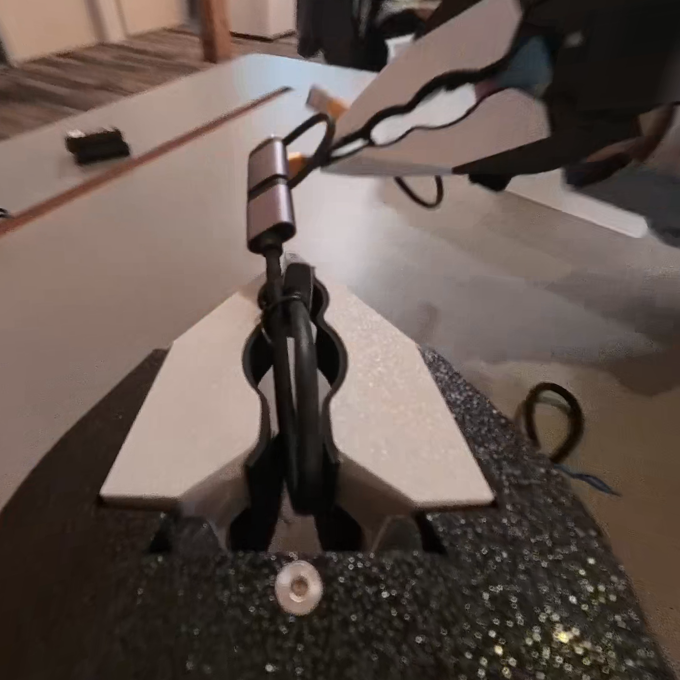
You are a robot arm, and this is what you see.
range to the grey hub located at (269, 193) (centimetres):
12
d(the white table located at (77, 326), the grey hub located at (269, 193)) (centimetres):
19
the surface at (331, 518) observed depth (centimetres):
18
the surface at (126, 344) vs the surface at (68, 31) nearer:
surface at (126, 344)
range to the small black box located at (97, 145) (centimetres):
37
